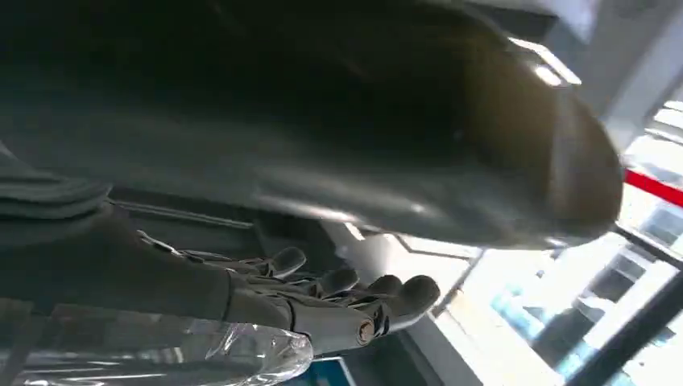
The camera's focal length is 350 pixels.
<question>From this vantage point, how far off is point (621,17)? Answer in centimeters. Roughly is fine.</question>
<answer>83</answer>
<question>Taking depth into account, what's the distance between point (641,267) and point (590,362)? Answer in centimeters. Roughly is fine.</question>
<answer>77</answer>
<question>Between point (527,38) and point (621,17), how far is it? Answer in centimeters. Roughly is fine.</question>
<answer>190</answer>
